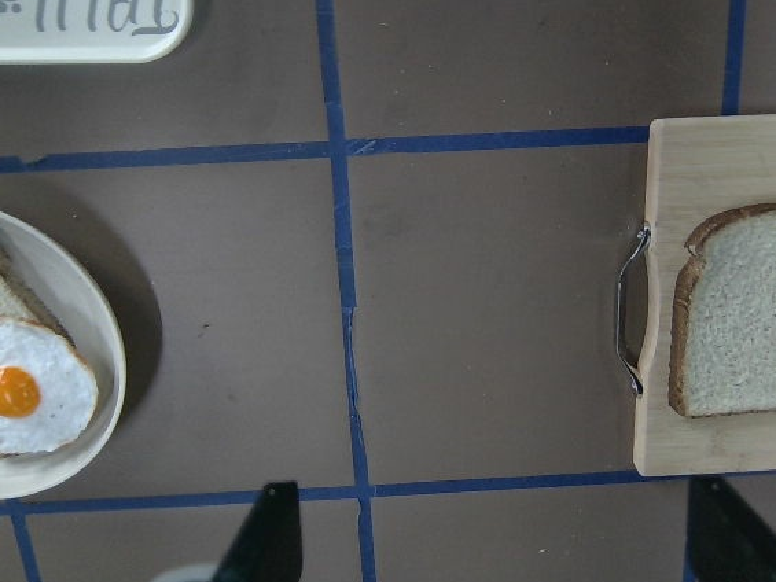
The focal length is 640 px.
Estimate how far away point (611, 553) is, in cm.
46.8
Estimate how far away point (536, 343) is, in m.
0.42
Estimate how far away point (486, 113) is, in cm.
38.1
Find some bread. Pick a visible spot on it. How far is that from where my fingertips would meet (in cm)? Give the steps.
Where the fingertips would meet: at (489, 492), depth ≈ 16.0 cm
Bread: at (764, 282), depth ≈ 38.8 cm
Ahead = object depth − fingertip depth = 38.8 − 16.0 = 22.8 cm
Right of the fingertips ≈ 18.4 cm
Down from the fingertips ≈ -4.6 cm
Distance = √(ahead² + right² + down²) = √(22.8² + 18.4² + (-4.6)²) = 29.7 cm
